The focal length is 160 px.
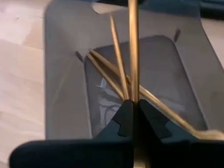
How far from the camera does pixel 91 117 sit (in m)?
0.179

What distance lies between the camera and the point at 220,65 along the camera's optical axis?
0.577ft

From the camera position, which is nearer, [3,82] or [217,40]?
[217,40]

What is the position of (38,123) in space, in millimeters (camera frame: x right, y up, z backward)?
(-85, -46, -188)

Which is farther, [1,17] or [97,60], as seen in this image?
[1,17]

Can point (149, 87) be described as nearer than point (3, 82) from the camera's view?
Yes

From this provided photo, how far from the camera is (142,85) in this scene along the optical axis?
0.183 m

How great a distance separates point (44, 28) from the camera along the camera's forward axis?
0.241 meters

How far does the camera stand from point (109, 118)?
0.175 meters

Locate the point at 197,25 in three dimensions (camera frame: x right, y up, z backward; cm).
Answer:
(11.2, 7.8, -20.0)

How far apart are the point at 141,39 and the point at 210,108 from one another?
0.116 m

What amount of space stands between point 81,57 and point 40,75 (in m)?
0.058

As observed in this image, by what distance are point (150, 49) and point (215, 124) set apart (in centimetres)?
11.3

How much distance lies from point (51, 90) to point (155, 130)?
0.166m

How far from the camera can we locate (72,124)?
0.180 meters

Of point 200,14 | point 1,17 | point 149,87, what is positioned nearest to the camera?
point 149,87

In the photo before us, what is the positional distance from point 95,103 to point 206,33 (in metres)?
0.165

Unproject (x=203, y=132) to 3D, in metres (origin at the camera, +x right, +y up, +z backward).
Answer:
(0.090, -0.048, -0.150)

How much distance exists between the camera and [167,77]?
18.2 centimetres

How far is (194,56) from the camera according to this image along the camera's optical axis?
0.608ft

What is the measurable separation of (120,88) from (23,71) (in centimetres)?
13.6

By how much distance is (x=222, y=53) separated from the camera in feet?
0.593

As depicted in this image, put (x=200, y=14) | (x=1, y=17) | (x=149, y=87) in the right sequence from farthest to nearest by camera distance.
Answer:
(x=1, y=17), (x=200, y=14), (x=149, y=87)
